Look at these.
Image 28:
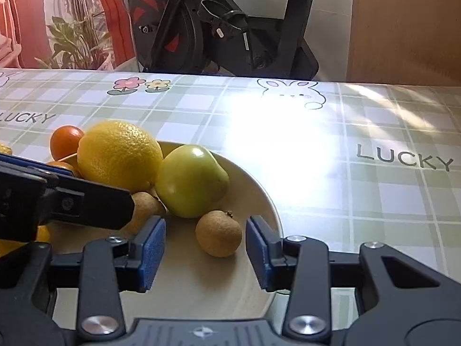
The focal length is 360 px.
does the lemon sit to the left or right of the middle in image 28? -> left
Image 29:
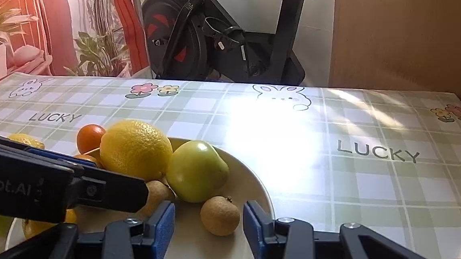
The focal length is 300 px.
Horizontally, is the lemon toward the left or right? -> left
